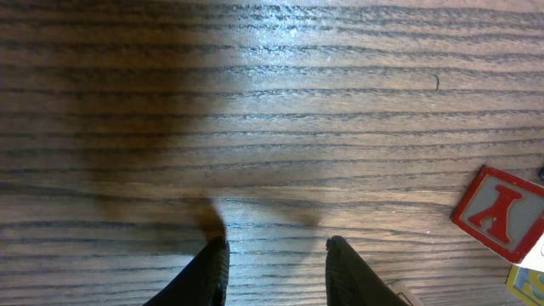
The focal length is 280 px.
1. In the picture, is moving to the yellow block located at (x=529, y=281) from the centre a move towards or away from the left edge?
away from
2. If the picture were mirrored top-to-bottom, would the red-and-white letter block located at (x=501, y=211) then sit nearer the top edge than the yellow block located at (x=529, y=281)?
no
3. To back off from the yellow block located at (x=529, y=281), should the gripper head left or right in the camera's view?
left
